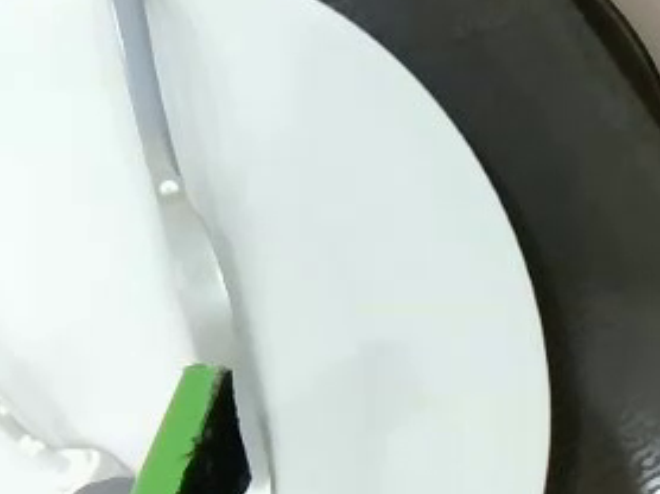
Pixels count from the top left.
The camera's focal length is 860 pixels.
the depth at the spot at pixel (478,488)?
22.2 cm.
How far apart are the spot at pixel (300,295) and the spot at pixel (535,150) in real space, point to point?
7.7 cm.
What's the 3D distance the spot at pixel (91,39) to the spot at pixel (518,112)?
12.9 cm.
